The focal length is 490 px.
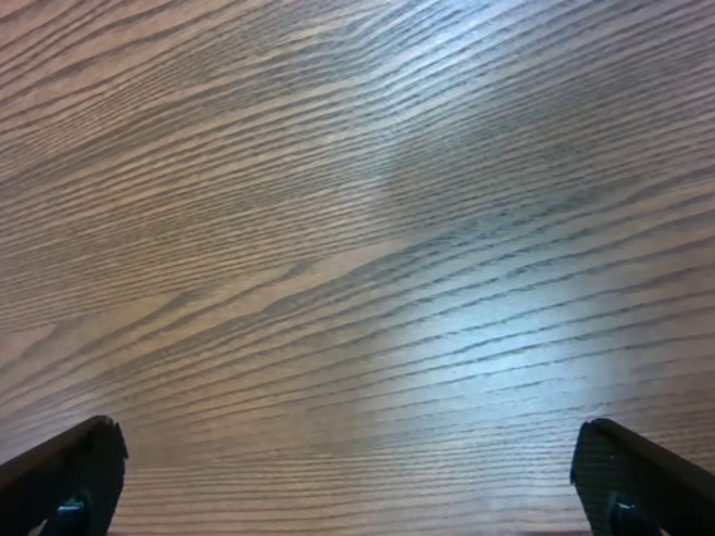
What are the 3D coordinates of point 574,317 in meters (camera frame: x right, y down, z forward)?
(0.095, 0.022, 0.212)

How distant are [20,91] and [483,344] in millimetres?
264

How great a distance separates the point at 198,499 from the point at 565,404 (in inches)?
10.01

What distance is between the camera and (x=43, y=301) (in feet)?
0.977

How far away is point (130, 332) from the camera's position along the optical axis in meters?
0.288

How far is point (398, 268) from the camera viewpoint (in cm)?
22.5

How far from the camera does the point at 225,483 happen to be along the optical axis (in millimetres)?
321

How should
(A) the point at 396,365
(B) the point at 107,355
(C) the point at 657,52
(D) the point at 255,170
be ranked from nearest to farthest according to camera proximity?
(C) the point at 657,52 → (D) the point at 255,170 → (A) the point at 396,365 → (B) the point at 107,355

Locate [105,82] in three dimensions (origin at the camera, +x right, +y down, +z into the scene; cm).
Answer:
(-12.1, -8.9, 22.7)

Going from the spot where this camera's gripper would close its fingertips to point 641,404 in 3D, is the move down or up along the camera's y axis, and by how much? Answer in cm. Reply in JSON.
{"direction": "down", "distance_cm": 2.7}

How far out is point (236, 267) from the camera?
0.816ft

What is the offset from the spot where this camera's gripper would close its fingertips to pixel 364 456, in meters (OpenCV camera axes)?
(0.006, 0.074, 0.183)

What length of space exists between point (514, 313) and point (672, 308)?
0.204 feet

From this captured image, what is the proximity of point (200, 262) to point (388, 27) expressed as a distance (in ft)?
0.484

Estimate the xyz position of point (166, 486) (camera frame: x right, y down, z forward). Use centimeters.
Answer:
(-13.6, 15.5, 34.0)

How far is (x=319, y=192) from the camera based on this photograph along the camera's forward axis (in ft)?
0.722

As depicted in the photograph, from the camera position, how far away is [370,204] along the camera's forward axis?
0.216 m

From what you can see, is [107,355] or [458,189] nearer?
[458,189]

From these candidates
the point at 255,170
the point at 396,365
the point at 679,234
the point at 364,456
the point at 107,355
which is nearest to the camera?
the point at 679,234

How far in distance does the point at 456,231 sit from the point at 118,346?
219mm

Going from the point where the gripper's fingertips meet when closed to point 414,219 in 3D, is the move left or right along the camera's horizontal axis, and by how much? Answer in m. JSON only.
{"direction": "right", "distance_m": 0.027}

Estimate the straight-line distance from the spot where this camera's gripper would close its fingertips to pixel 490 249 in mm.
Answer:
136

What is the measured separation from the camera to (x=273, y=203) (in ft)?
0.750

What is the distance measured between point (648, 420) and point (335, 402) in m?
0.152

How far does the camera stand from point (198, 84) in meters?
0.215

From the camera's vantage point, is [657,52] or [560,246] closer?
[657,52]

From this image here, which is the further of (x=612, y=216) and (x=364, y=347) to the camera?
(x=364, y=347)
